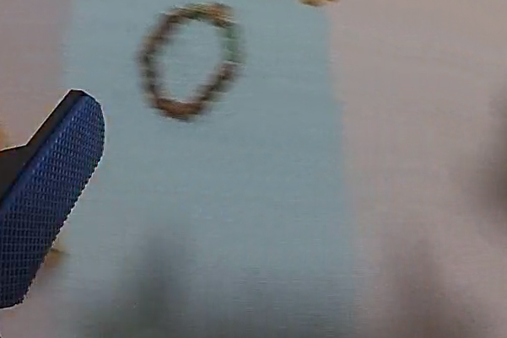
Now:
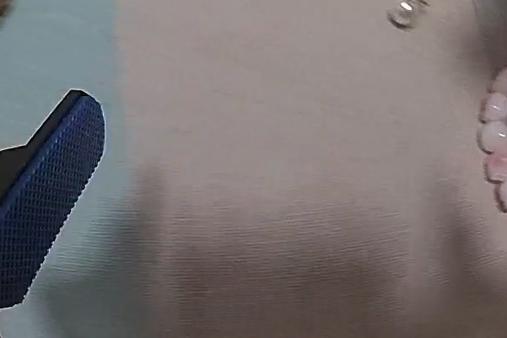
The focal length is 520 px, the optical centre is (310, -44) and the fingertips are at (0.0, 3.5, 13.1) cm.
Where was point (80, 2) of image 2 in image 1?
[301, 72]
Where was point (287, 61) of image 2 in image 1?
[465, 120]
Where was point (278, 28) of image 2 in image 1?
[457, 95]
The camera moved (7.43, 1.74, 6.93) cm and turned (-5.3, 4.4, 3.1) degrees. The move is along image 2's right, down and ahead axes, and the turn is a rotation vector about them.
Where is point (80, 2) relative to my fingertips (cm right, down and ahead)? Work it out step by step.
In image 1: (301, 72)
Lens distortion: too large to triangulate
Depth by eye ≈ 20.4 cm
Right of the camera ≈ -9.7 cm
Down from the camera ≈ 2.0 cm
From the fingertips = (right, down, depth) − fingertips = (-9.7, 2.0, 20.4) − (0.0, 3.5, 13.1) = (-9.7, -1.5, 7.3) cm
If I closed now, would that point be between the fingertips? no
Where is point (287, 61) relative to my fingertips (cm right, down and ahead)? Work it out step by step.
In image 1: (465, 120)
Lens distortion: too large to triangulate
Depth by eye ≈ 19.8 cm
Right of the camera = (x − centre x) × depth / focal length = (287 − 310) × 19.8 / 520 = -0.9 cm
Down from the camera = (y − centre y) × depth / focal length = (61 − (-44)) × 19.8 / 520 = 4.0 cm
From the fingertips = (right, down, depth) − fingertips = (-0.9, 4.0, 19.8) − (0.0, 3.5, 13.1) = (-0.9, 0.5, 6.7) cm
If I closed now, would that point be between the fingertips? no
